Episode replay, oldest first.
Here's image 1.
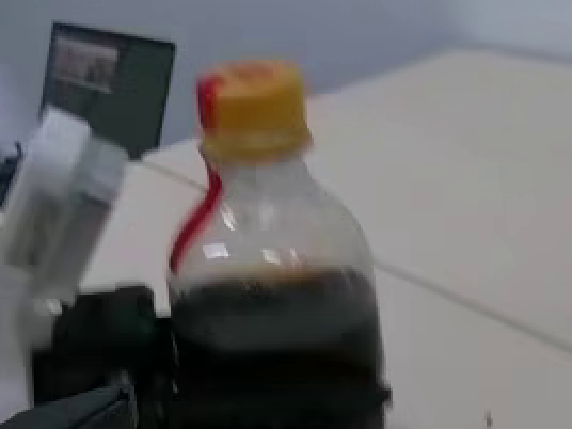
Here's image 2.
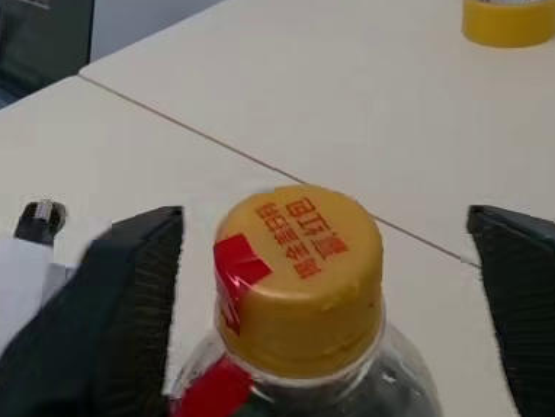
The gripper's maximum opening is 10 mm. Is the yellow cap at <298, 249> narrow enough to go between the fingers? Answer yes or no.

no

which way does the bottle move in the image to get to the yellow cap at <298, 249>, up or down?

up

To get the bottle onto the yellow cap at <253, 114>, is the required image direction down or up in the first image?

up

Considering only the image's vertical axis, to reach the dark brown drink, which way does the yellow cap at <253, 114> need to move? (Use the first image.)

down

